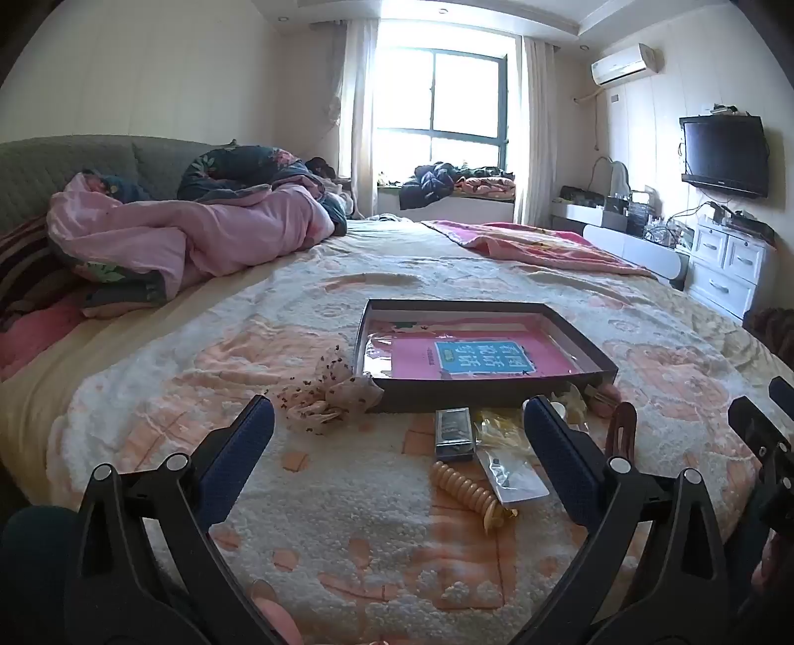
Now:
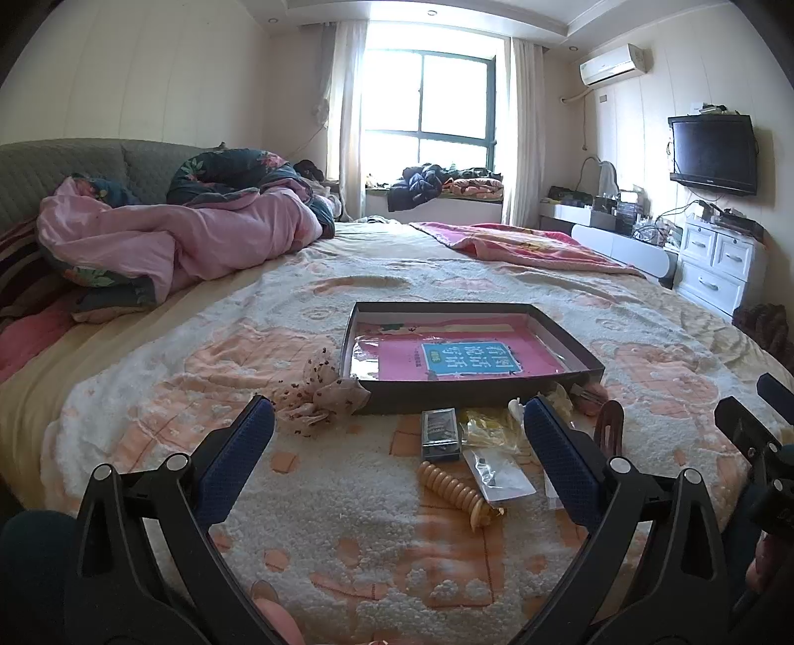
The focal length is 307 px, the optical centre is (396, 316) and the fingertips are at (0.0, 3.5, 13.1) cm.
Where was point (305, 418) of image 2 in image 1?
[318, 416]
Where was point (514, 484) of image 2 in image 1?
[528, 486]
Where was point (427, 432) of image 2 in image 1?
[441, 432]
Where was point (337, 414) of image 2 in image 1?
[349, 412]
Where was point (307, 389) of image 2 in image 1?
[320, 386]
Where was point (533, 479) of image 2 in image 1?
[545, 480]
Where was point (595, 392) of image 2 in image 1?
[608, 394]
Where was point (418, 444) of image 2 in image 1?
[431, 443]
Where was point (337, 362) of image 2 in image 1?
[350, 360]
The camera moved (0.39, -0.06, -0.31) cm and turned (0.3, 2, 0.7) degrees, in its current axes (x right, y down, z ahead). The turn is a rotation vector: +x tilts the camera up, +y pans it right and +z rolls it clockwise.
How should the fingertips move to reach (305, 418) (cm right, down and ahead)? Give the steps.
Match in image 1: (318, 416)
Lens distortion: small
Corrected for the turn = (318, 416) rotated by (-0.3, -2, -0.7) degrees = (308, 420)
Shift in x = 308 - 305 = 3 px, too small to triangulate
Depth ≈ 23.3 cm
Right of the camera ≈ -7.4 cm
Down from the camera ≈ 8.4 cm
From the fingertips = (right, down, depth) - fingertips = (-7.4, 8.4, 23.3) - (0.0, 3.5, 13.1) = (-7.4, 4.9, 10.2) cm
Between the fingers? no
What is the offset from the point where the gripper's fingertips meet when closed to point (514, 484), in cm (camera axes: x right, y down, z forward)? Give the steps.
Match in image 1: (528, 486)
Lens distortion: too large to triangulate
Depth ≈ 18.3 cm
Right of the camera ≈ 8.5 cm
Down from the camera ≈ 12.0 cm
From the fingertips = (right, down, depth) - fingertips = (8.5, 12.0, 18.3) - (0.0, 3.5, 13.1) = (8.5, 8.5, 5.2) cm
Between the fingers? no
